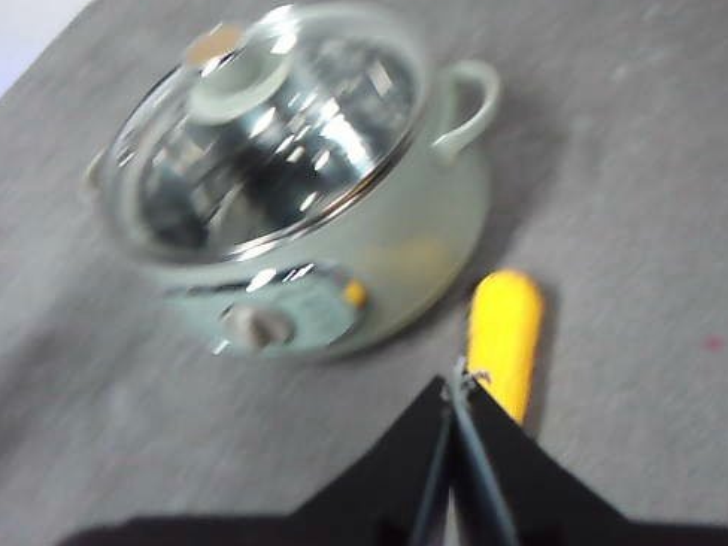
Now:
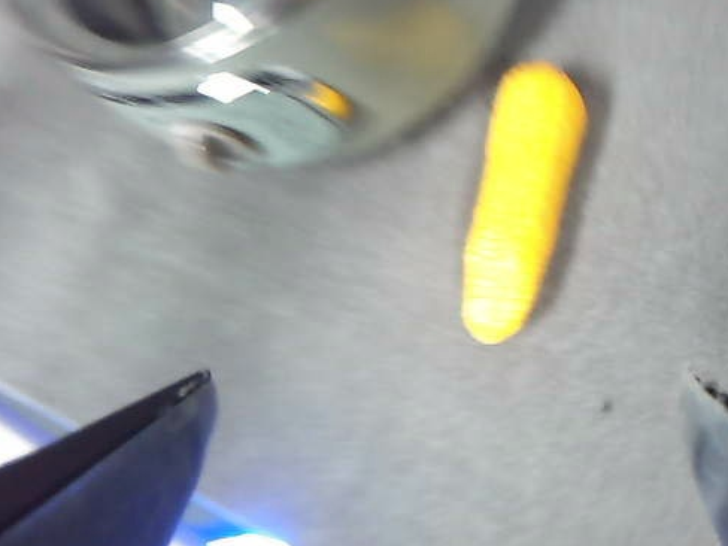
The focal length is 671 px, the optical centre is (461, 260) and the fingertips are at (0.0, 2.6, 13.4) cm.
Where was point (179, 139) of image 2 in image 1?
[231, 321]
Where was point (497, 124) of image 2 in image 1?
[477, 315]
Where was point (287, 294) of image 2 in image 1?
[302, 473]
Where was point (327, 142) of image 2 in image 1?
[346, 327]
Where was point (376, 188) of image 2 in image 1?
[379, 378]
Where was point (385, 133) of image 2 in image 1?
[387, 329]
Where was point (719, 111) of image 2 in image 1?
[638, 299]
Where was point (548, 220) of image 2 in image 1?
[524, 382]
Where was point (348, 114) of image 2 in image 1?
[363, 303]
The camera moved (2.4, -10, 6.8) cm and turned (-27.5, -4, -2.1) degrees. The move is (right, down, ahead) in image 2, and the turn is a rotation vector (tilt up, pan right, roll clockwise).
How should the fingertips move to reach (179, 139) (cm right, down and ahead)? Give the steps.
Same point in image 1: (231, 321)
Lens distortion: small
Without the rotation = (231, 321) rotated by (27.5, 4, 2.1) degrees = (271, -21)
Disparity in y = -21 − 139 = -160 px
Pixels from centre = -21 − 260 = -281 px
Depth = (focal length × move down − pixels from centre × move ahead) ÷ disparity = (671 × (-10) − (-281) × 6.8) ÷ (-160) = (-6710 − (-1910.8)) ÷ (-160) = -4799.2 ÷ (-160) = 30.0 cm
Right of the camera = (x − centre x) × depth ÷ focal length = (179 − 461) × 30.0 ÷ 671 = -12.6 cm
Down from the camera = (y − centre y) × depth ÷ focal length = (139 − 260) × 30.0 ÷ 671 = -5.4 cm
Offset = (right, down, depth) − fingertips = (-12.6, -5.4, 30.0) − (0.0, 2.6, 13.4) = (-12.6, -8.0, 16.6) cm
Between the fingers? no
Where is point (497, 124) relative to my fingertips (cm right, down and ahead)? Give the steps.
Same point in image 1: (477, 315)
Lens distortion: small
Without the rotation = (477, 315) rotated by (27.5, 4, 2.1) degrees = (532, -21)
Disparity in y = -21 − 124 = -145 px
Pixels from centre = -21 − 260 = -281 px
Depth = (focal length × move down − pixels from centre × move ahead) ÷ disparity = (671 × (-10) − (-281) × 6.8) ÷ (-145) = (-6710 − (-1910.8)) ÷ (-145) = -4799.2 ÷ (-145) = 33.1 cm
Right of the camera = (x − centre x) × depth ÷ focal length = (497 − 461) × 33.1 ÷ 671 = 1.8 cm
Down from the camera = (y − centre y) × depth ÷ focal length = (124 − 260) × 33.1 ÷ 671 = -6.7 cm
Offset = (right, down, depth) − fingertips = (1.8, -6.7, 33.1) − (0.0, 2.6, 13.4) = (1.8, -9.3, 19.7) cm
Between the fingers? no
